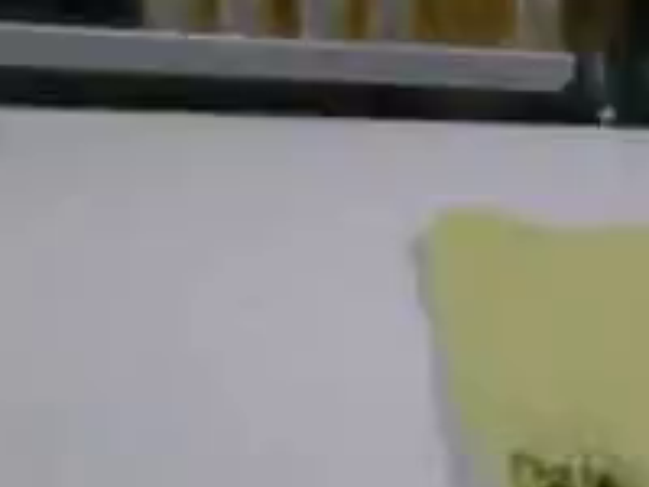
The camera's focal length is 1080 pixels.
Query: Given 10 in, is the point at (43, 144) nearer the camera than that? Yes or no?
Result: No
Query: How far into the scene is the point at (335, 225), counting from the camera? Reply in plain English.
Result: 18.8 in from the camera.
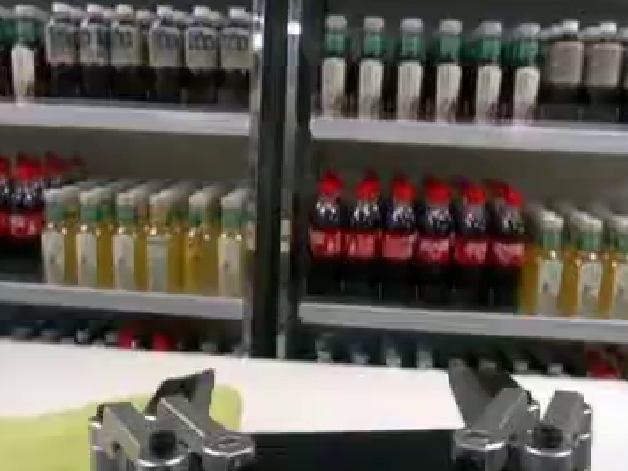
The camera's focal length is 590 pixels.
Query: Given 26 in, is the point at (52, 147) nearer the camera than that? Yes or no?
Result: No
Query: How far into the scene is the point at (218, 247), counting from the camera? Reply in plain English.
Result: 46.3 in from the camera.
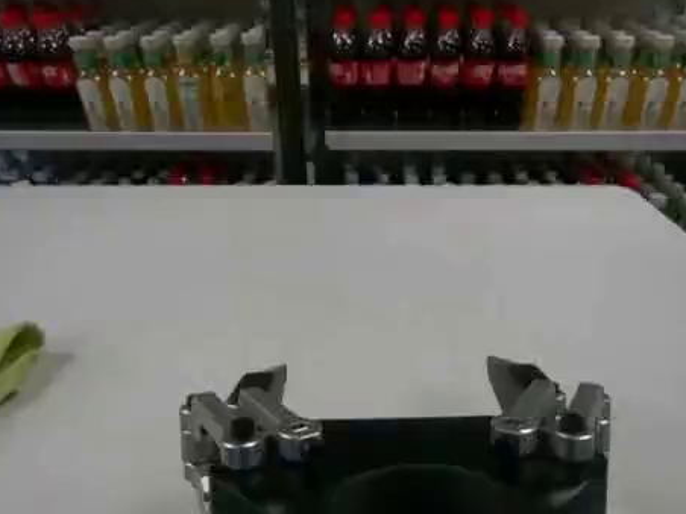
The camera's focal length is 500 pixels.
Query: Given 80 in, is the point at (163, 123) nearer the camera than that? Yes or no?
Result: Yes
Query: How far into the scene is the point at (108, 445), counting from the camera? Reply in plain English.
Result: 11.6 in from the camera.
